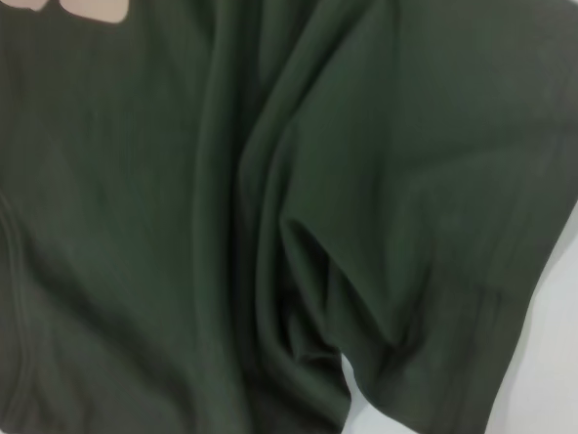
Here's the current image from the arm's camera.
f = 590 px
What distance is the creased sleeve @ 392,262 from the camera at?
=> 0.238 m
Length of the straight line joining point 545,108 and the creased sleeve @ 392,262?
=> 0.083 m
Please give distance of point 496,121 from point 352,136.
=> 0.056 m
